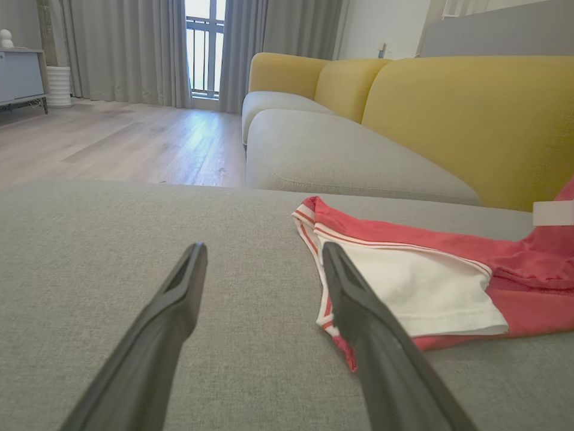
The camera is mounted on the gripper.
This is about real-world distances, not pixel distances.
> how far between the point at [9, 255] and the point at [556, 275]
The point at [9, 255] and the point at [556, 275] are 51.7 centimetres apart.
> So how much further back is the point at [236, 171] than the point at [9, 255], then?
Relative to the point at [9, 255], the point at [236, 171] is further back by 142.4 centimetres.
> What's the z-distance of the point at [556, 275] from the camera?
The point at [556, 275] appears at a camera distance of 29.5 centimetres.
